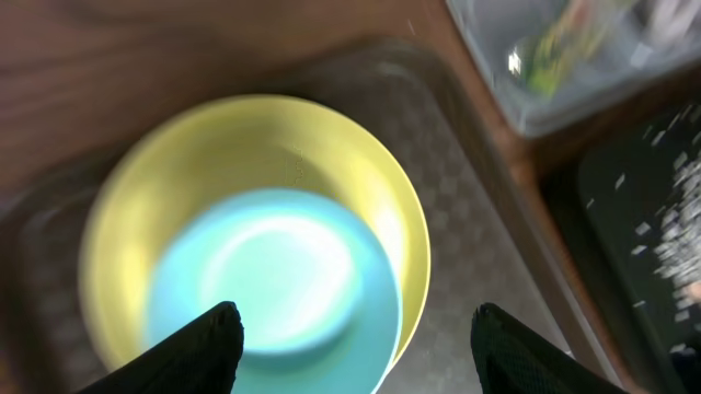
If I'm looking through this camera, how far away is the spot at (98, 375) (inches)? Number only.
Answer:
7.8
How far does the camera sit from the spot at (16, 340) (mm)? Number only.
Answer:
194
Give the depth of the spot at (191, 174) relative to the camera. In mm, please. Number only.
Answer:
208
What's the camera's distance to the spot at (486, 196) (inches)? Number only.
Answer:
9.7
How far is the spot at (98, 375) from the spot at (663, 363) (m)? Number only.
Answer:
0.345
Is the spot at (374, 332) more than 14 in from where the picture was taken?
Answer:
No
